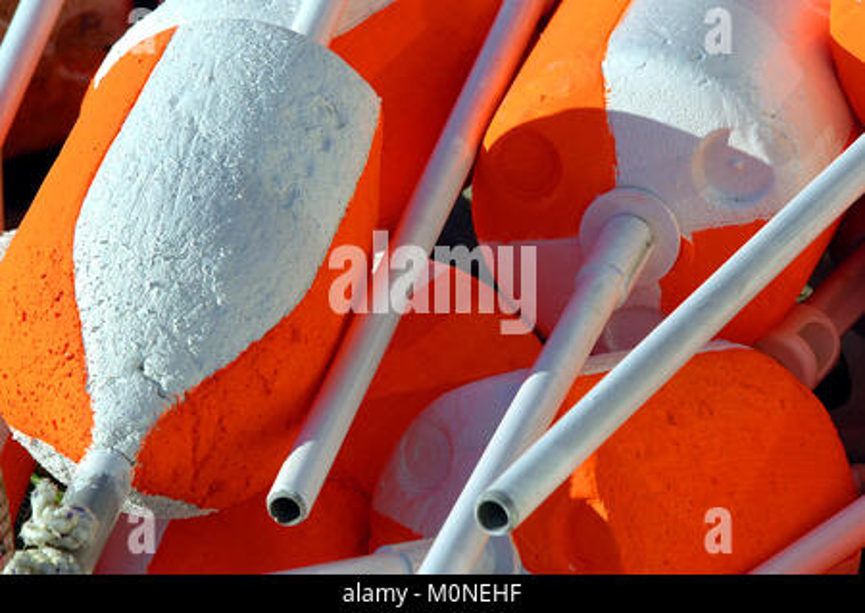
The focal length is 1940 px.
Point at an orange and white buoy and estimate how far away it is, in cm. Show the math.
Position in the image: (644, 473)
Endpoints: (379, 489), (844, 462)
Apparent size = √((844 − 379)² + (489 − 462)²) = 466 px
Real size ≈ 24.0 cm
Depth = focal length × real size / apparent size = 1940 × 24.0 / 466 = 99.9 cm
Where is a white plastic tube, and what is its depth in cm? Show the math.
Position in the image: (548, 381)
Endpoints: (433, 573), (641, 220)
Apparent size = √((641 − 433)² + (573 − 220)²) = 410 px
Real size ≈ 21.0 cm
Depth = focal length × real size / apparent size = 1940 × 21.0 / 410 = 99.4 cm
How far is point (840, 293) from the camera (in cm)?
122.1
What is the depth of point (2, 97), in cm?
116.3
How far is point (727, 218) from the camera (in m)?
1.06
